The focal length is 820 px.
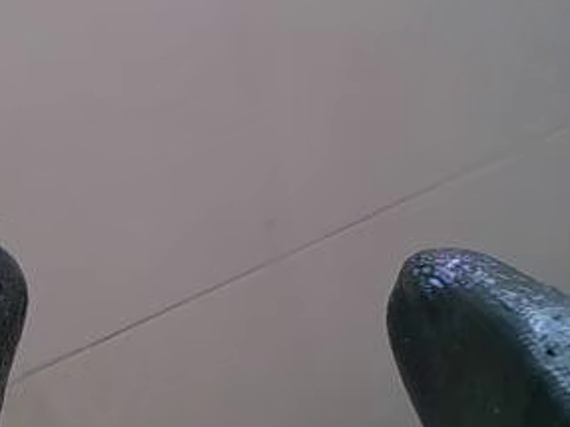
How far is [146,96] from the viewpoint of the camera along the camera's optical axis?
43.0cm

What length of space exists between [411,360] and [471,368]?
0.02m

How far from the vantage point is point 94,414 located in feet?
1.92

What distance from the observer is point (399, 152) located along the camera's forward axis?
54.4 centimetres

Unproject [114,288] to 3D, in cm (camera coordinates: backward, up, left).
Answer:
(-51.1, -4.8, 10.9)

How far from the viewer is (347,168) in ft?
1.75

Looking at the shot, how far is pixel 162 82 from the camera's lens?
1.408 ft

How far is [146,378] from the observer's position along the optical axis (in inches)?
22.88

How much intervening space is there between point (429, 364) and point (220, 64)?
0.36 meters

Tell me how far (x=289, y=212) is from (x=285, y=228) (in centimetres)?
1.3

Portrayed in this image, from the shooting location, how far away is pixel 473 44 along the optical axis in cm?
51.4

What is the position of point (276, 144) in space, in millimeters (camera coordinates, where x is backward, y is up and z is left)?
(-493, 41, 6)

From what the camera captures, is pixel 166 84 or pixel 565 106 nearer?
pixel 166 84

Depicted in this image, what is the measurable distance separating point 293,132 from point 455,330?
1.335 feet

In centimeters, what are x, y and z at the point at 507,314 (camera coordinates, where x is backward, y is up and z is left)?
(-8.3, -1.0, -2.1)

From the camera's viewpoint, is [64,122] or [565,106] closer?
[64,122]

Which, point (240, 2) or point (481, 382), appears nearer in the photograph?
point (481, 382)

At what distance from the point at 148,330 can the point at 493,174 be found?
0.27 m

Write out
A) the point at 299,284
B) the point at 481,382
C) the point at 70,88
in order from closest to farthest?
the point at 481,382 → the point at 70,88 → the point at 299,284

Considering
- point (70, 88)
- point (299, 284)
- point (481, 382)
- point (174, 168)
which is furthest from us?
point (299, 284)

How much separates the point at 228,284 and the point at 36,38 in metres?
0.23

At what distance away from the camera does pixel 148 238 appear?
0.50 meters

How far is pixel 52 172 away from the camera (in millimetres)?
434
